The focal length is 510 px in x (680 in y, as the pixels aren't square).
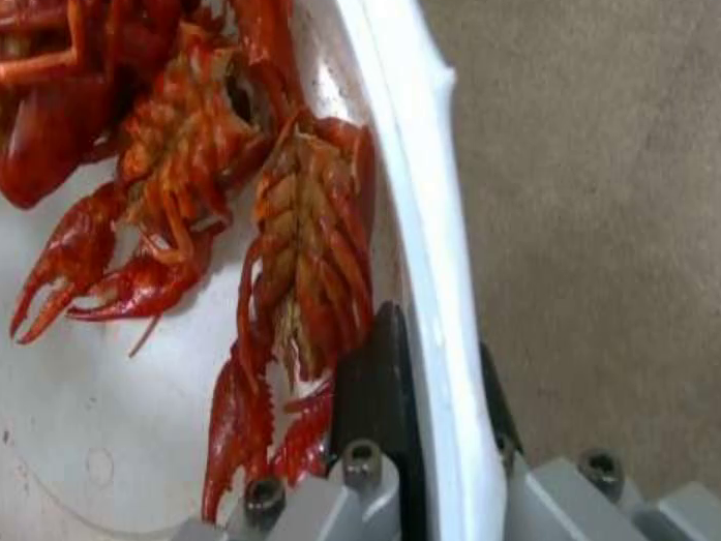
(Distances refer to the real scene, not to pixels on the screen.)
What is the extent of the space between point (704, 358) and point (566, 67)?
13.18 inches

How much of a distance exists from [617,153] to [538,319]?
192mm

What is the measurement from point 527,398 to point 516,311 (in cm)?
9.8

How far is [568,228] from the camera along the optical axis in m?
0.684

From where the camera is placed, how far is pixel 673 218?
2.096 feet

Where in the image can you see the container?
(441, 229)

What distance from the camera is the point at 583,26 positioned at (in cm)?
63.9

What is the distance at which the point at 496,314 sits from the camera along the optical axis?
733 mm

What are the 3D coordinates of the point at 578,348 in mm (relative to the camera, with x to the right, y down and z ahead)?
(305, 82, 704)

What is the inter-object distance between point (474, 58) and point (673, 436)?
1.542ft

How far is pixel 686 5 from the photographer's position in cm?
60.1

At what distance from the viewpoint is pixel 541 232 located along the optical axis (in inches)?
27.43

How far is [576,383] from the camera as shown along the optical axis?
0.709m

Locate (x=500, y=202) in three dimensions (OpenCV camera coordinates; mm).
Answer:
(195, -70, 709)

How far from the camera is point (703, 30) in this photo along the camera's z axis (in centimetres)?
59.9
